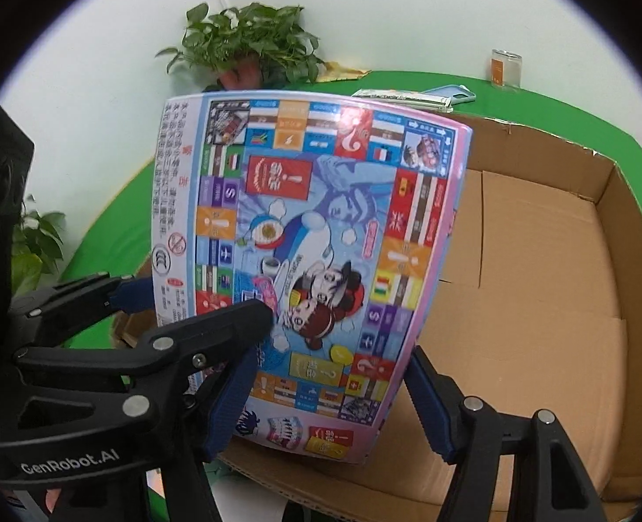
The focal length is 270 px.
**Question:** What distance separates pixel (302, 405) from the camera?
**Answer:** Around 12 cm.

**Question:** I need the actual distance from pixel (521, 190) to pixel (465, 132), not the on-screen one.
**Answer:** Just about 26 cm.

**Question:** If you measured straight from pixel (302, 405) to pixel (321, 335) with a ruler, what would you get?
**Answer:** 4 cm

